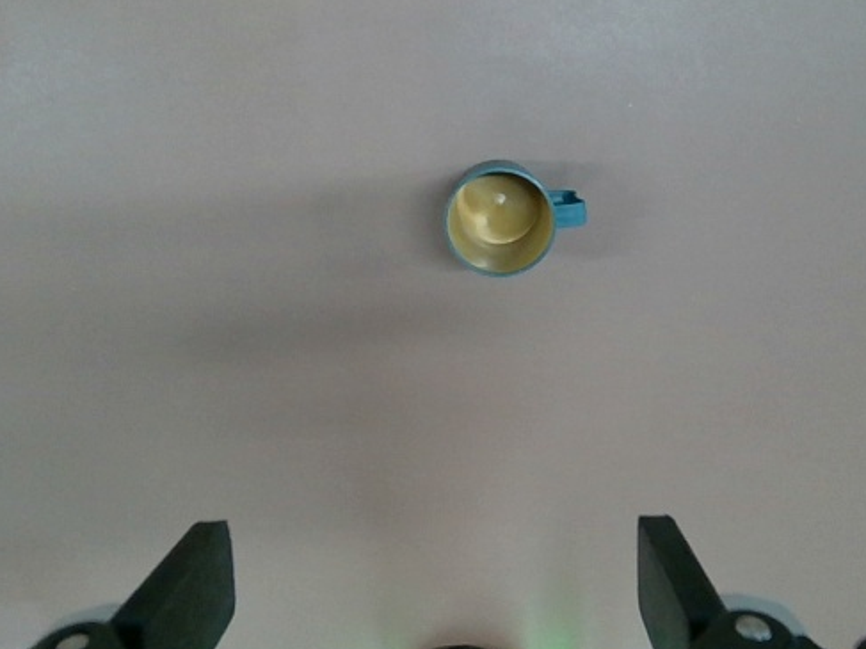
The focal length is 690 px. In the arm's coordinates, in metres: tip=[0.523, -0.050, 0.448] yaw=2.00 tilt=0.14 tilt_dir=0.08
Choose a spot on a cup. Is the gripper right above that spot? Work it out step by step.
Cup: pixel (502, 216)
Spot straight below the gripper: (488, 221)
Offset right in the image ≈ 0.012 m
Offset up in the image ≈ 0.004 m
Image right, in the arm's axes = (cos(yaw), sin(yaw)) = (cos(2.00), sin(2.00)) = (-0.416, 0.909)
Image up, in the arm's axes = (-sin(yaw), cos(yaw)) = (-0.909, -0.416)
Move = offset right * image right + offset up * image up = 0.012 * (-0.416, 0.909) + 0.004 * (-0.909, -0.416) = (-0.009, 0.009) m
New position = tip + move = (0.523, -0.050) + (-0.009, 0.009) = (0.514, -0.041) m
Length of the move = sqrt((-0.009)^2 + 0.009^2) = 0.013 m
Lined up (within 0.02 m)? 0.013 < 0.02, so yes
